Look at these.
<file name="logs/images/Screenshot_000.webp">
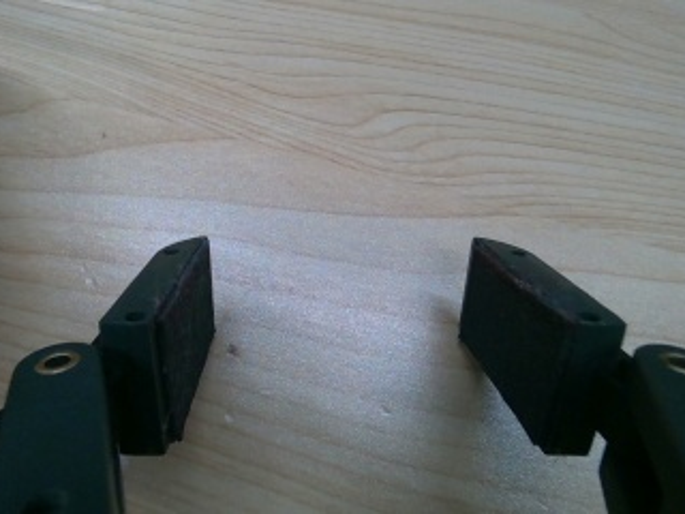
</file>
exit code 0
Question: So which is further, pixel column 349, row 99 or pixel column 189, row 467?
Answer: pixel column 349, row 99

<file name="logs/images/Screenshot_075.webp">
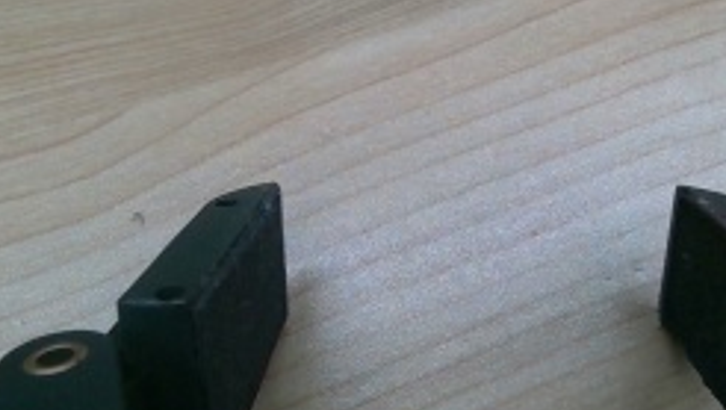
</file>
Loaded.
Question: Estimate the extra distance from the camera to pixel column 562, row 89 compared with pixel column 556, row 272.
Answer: roughly 0.023 metres

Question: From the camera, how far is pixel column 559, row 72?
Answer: roughly 0.170 metres

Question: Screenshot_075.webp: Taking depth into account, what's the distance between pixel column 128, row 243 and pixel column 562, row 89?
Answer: roughly 0.116 metres

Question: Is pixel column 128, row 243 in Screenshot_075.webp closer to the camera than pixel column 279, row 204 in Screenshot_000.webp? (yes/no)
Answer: no

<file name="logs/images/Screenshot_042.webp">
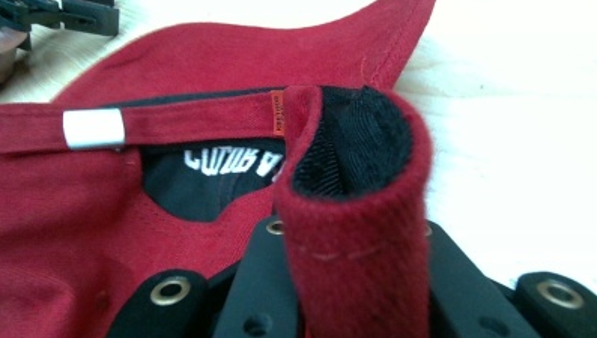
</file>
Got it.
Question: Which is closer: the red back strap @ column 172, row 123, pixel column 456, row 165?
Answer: pixel column 456, row 165

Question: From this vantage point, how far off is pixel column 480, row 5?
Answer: roughly 0.181 metres

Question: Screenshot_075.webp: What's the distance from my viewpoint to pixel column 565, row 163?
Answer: roughly 0.157 metres

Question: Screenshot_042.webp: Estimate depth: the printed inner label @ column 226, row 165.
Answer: roughly 0.169 metres

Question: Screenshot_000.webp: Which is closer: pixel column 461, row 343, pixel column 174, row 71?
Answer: pixel column 461, row 343

